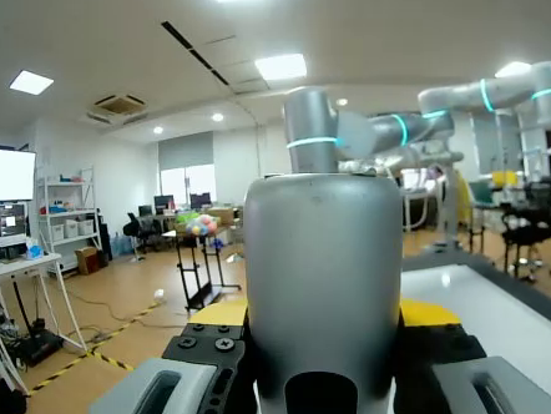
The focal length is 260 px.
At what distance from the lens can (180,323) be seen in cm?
203.6

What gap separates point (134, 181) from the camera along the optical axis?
5.17 meters

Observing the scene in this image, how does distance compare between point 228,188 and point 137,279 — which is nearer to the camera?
point 137,279

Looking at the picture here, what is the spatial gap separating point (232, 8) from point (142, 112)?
298.6 centimetres

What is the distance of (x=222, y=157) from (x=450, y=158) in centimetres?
427.7

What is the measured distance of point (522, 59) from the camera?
2.03 meters

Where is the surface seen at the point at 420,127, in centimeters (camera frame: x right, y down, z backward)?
(41.5, -22.9, -65.6)

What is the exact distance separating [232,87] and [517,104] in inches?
150.28

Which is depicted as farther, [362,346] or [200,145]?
[200,145]

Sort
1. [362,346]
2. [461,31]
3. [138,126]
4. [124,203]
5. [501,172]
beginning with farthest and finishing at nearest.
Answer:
[124,203]
[138,126]
[501,172]
[461,31]
[362,346]

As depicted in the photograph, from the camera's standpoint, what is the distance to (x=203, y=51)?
8.273ft

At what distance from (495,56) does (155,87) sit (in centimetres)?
480.2

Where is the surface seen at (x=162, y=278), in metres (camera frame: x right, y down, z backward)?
(-1.566, 0.974, -3.290)

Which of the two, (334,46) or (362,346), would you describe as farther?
(334,46)

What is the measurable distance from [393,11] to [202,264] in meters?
3.83

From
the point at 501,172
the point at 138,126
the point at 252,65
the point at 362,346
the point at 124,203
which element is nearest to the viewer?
the point at 362,346

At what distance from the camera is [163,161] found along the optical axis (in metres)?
5.46

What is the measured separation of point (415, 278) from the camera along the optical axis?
0.61m

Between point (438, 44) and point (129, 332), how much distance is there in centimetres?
438.2

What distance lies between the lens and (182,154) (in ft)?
17.56

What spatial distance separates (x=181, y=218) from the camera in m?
2.38

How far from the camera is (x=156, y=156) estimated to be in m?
5.76

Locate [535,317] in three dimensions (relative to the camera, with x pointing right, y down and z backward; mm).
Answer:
(426, 210, -256)
